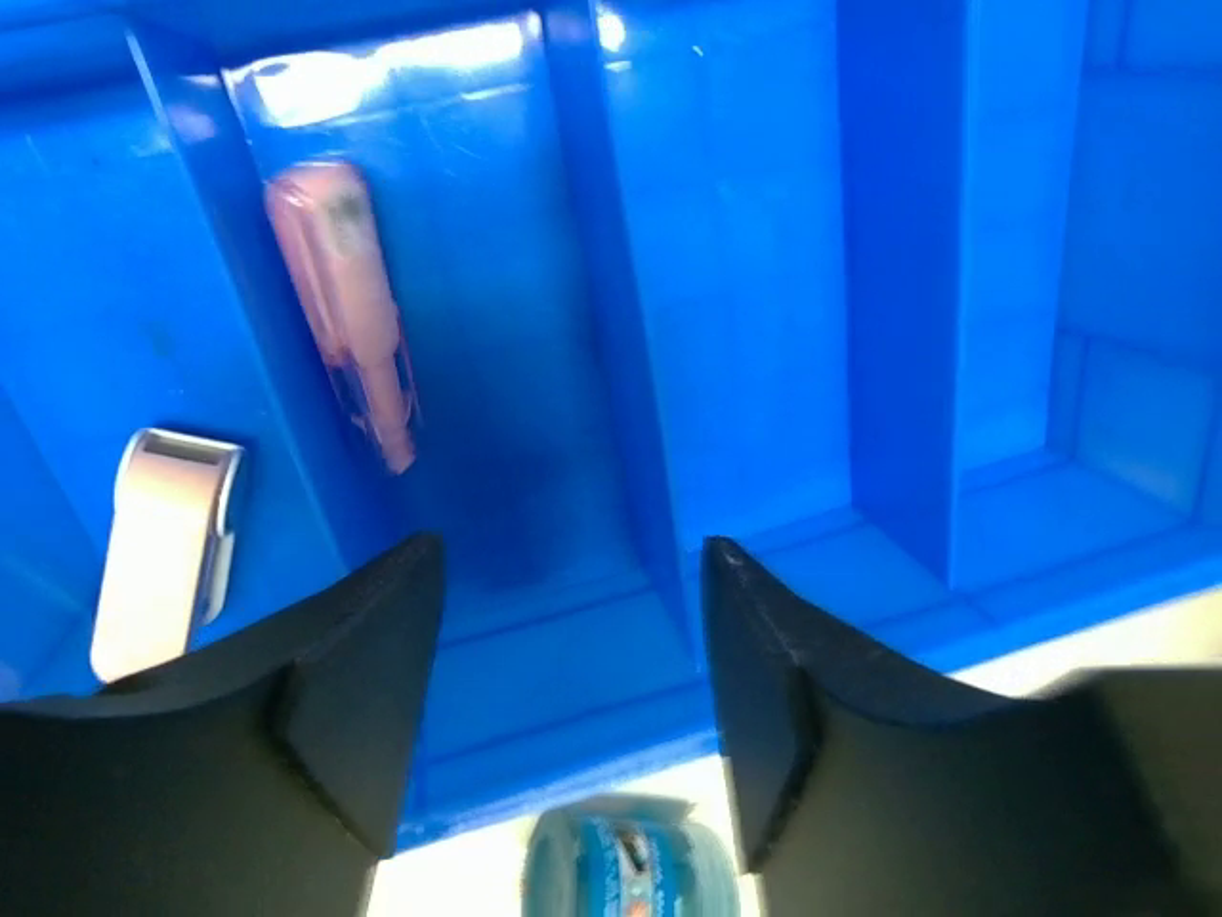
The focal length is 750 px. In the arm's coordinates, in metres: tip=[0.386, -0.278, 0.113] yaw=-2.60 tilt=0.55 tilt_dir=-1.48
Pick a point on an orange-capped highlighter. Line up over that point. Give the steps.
Orange-capped highlighter: at (319, 211)
Going straight down, the gripper lands at: (506, 413)
Gap right in the image ≈ -0.044 m
Gap up in the image ≈ 0.060 m
Image right, in the arm's axes = (cos(yaw), sin(yaw)) = (cos(-2.60), sin(-2.60)) = (-0.857, -0.516)
Image up, in the arm's axes = (-sin(yaw), cos(yaw)) = (0.516, -0.857)
Move = gap right × image right + gap up × image up = -0.044 × (-0.857, -0.516) + 0.060 × (0.516, -0.857) = (0.069, -0.029) m
Goal = tip + move = (0.386, -0.278) + (0.069, -0.029) = (0.455, -0.307) m
Distance to move = √(0.069² + (-0.029)²) = 0.075 m
Lined up before the move (within 0.02 m)? 0.075 ≥ 0.02, so no
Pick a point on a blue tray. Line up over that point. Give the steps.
Blue tray: at (842, 285)
Going straight down, the gripper lands at: (506, 413)
Gap right in the image ≈ 0.108 m
Gap up in the image ≈ 0.034 m
Image right, in the arm's axes = (cos(yaw), sin(yaw)) = (cos(-2.60), sin(-2.60)) = (-0.857, -0.516)
Image up, in the arm's axes = (-sin(yaw), cos(yaw)) = (0.516, -0.857)
Move = gap right × image right + gap up × image up = 0.108 × (-0.857, -0.516) + 0.034 × (0.516, -0.857) = (-0.075, -0.085) m
Goal = tip + move = (0.386, -0.278) + (-0.075, -0.085) = (0.311, -0.363) m
Distance to move = √((-0.075)² + (-0.085)²) = 0.113 m
Lined up before the move (within 0.02 m)? 0.113 ≥ 0.02, so no
